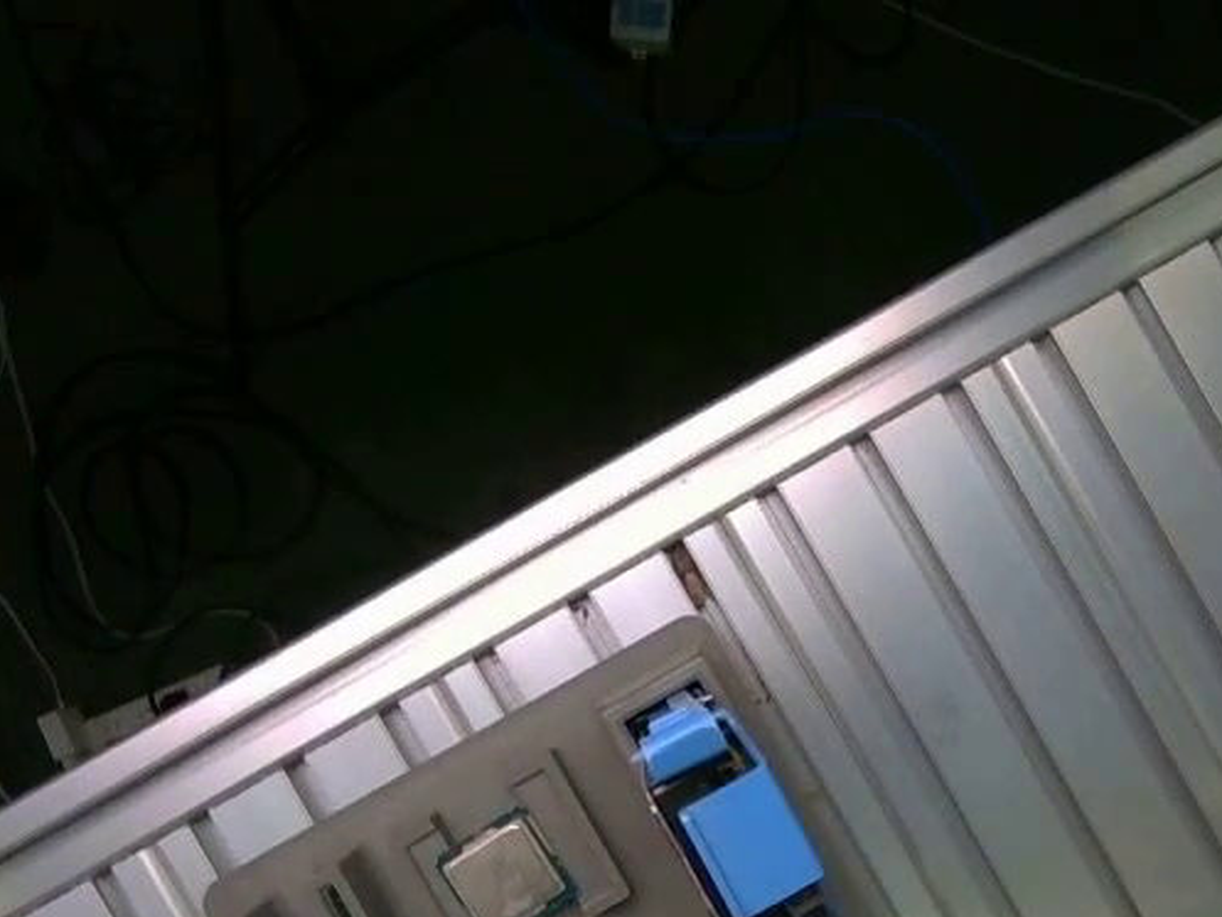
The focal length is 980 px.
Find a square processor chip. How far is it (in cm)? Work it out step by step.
Location: (502, 873)
Edge pixels: (462, 906), (548, 853)
Span in the image = sqrt((548 - 462)**2 + (906 - 853)**2) = 101 px
Real span ~ 3.5 cm
Depth = focal length * real span / span in the image = 980 * 3.5 / 101 = 34.0 cm
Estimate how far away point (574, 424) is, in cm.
117.9
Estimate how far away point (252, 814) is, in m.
0.351
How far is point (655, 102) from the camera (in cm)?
118.1
